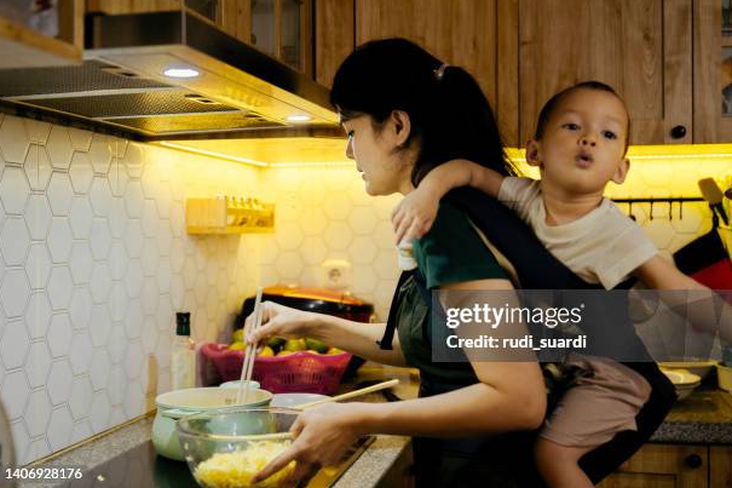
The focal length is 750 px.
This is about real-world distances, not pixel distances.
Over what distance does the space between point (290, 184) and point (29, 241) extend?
3.90ft

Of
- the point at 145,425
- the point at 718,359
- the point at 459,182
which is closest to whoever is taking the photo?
the point at 459,182

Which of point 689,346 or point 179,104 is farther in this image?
point 689,346

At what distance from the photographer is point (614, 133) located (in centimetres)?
118

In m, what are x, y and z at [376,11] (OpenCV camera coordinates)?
(0.03, -0.63, 2.04)

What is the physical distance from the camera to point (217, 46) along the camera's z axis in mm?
1128

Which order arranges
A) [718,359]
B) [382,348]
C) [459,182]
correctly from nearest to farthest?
[459,182]
[382,348]
[718,359]

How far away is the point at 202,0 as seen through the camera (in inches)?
50.2

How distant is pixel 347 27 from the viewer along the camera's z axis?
2052 millimetres

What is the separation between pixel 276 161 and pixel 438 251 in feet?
5.05

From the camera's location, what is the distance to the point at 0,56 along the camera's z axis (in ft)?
2.94

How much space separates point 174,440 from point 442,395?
0.63 metres

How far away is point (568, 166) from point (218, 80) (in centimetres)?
58

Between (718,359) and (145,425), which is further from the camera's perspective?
(718,359)

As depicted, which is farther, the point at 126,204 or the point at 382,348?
the point at 126,204

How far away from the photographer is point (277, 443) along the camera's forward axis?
1.20 meters

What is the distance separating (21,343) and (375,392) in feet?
3.22

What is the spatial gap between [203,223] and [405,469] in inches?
33.9

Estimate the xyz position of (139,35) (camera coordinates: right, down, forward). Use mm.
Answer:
(-311, -286, 1037)

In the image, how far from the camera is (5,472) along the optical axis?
1052mm

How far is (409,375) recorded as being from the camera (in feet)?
7.61

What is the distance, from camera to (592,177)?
117cm

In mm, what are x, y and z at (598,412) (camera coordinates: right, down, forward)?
(366, 265, 1190)
